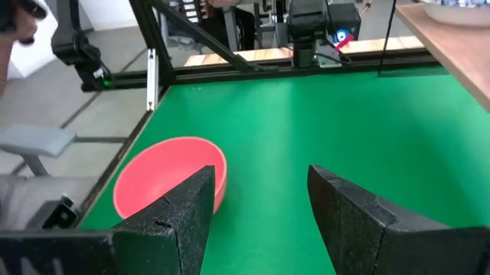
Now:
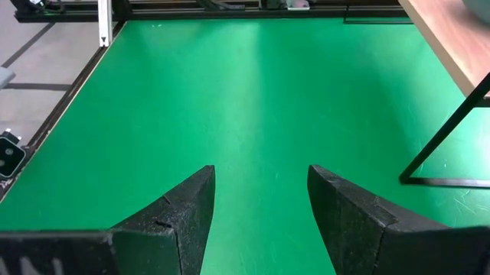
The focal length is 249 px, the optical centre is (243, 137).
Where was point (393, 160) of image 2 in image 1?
hidden
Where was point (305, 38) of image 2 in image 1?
[339, 93]
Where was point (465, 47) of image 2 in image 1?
out of view
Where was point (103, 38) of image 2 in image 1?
[150, 103]
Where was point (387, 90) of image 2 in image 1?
[434, 144]
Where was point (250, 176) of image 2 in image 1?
[291, 242]
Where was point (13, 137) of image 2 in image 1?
[68, 201]
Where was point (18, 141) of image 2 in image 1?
[72, 204]
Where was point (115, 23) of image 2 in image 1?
[160, 88]
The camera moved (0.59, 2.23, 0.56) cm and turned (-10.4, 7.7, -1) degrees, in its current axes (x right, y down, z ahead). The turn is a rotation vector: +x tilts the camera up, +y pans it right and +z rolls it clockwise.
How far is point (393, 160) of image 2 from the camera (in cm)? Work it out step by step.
Match in image 1: hidden, so can't triangulate
Depth by eye ≈ 33.4 cm
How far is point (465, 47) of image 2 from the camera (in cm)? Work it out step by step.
Match in image 1: out of view, so can't triangulate
Depth by eye ≈ 23.8 cm
